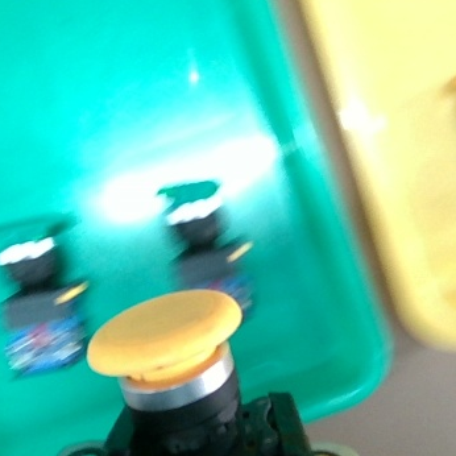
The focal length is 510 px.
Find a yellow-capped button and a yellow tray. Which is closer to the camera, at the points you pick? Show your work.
Yellow-capped button: pixel (157, 340), depth ≈ 12.5 cm
Yellow tray: pixel (411, 3), depth ≈ 28.6 cm
Depths: 12.5 < 28.6
Closer to the camera: yellow-capped button
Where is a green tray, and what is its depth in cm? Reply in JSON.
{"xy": [28, 69], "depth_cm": 27.9}
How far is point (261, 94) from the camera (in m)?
0.281
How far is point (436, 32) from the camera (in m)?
0.288
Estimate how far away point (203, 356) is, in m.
0.130
